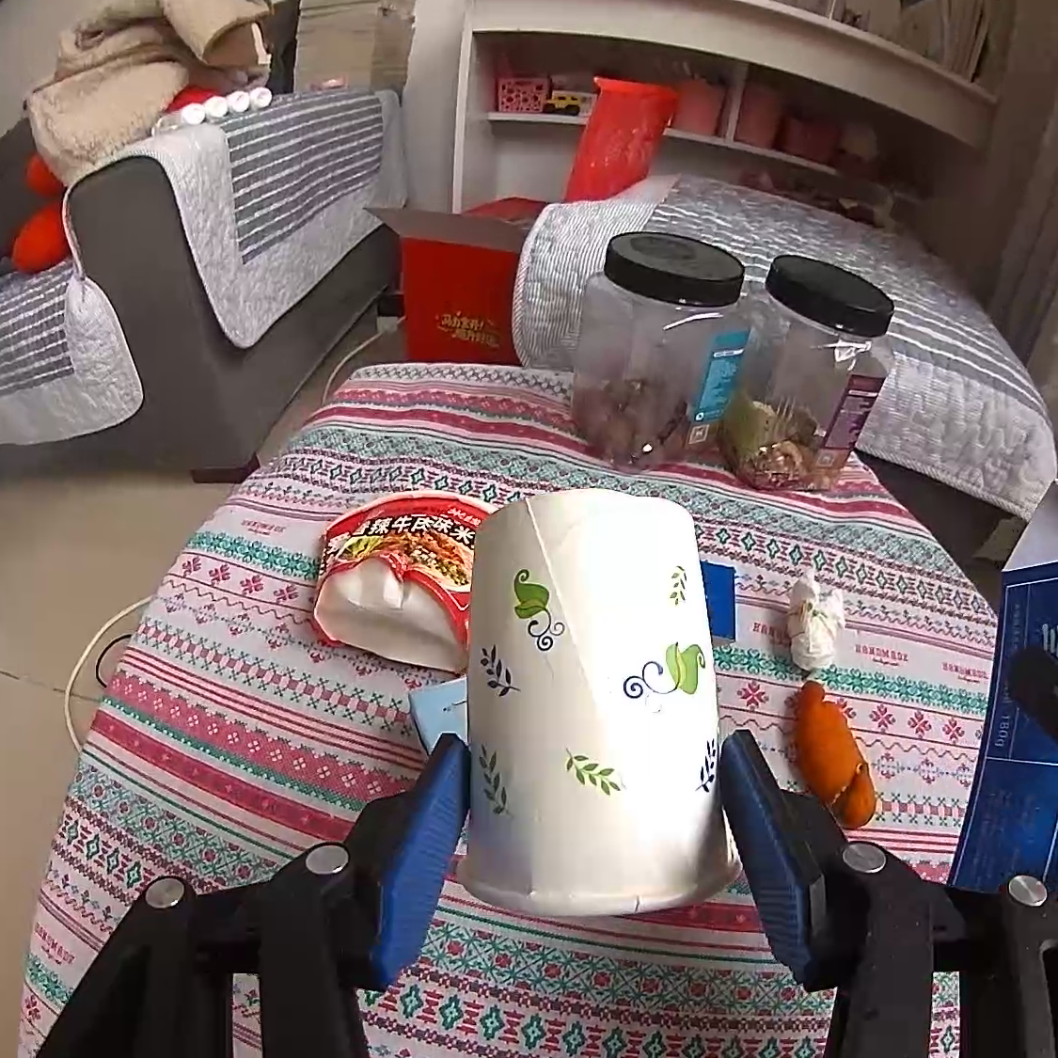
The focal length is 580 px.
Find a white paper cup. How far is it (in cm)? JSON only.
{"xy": [589, 676], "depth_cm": 10.1}
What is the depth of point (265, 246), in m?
0.581
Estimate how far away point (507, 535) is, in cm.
11.2
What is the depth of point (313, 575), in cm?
33.3
